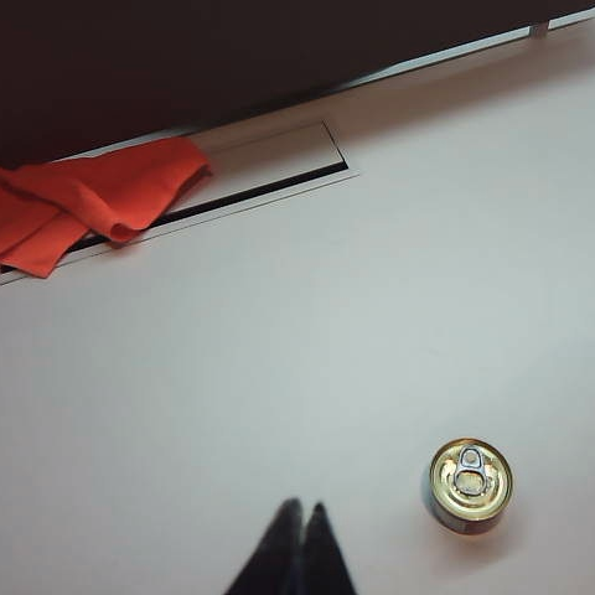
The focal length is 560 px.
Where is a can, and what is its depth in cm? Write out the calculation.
Pixel: (469, 471)
Endpoints: (471, 438), (471, 533)
Size in the image = 533 - 438 = 95 px
Actual size ≈ 6.3 cm
Depth = focal length × actual size / size in the image = 560 × 6.3 / 95 = 37.1 cm
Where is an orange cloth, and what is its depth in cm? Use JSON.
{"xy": [20, 217], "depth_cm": 60.8}
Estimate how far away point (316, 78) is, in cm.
67.5
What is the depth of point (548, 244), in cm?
53.6
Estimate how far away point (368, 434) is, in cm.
43.7
